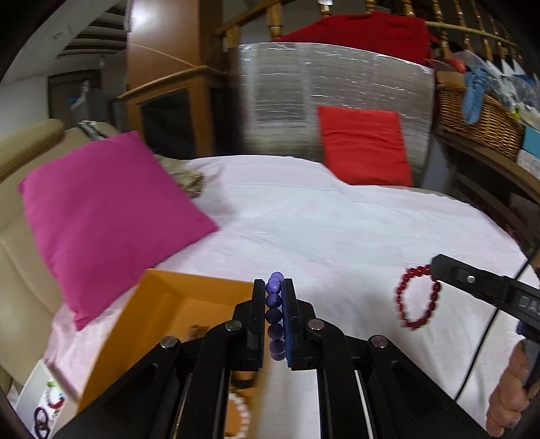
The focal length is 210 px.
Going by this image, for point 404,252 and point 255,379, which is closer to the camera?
point 255,379

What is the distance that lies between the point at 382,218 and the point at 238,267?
360mm

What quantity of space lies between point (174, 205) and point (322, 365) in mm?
425

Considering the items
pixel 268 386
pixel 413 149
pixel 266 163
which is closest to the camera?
pixel 268 386

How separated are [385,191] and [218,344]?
686mm

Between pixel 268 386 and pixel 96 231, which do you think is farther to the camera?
pixel 96 231

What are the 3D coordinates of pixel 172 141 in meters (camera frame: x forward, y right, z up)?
(0.780, -0.428, 0.399)

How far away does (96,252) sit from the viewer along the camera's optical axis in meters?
0.26

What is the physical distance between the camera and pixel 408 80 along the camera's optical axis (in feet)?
2.02

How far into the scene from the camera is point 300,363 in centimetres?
6.4

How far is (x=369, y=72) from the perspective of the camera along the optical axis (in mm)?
652

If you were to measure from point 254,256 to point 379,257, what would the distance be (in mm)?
233

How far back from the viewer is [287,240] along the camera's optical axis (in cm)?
41.1

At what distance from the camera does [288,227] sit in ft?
1.52

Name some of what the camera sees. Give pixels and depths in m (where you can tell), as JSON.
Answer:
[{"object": "purple bracelet", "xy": [274, 316]}, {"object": "red cushion", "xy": [365, 145], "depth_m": 0.736}, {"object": "white bedspread", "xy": [338, 230], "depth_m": 0.434}, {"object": "magenta pillow", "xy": [101, 216], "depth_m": 0.276}, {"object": "orange box", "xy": [176, 304], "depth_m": 0.285}]

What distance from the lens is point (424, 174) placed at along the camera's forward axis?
924 millimetres

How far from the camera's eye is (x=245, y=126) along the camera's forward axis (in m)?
0.92

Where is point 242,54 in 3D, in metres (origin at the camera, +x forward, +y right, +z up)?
(0.677, -0.121, 0.806)
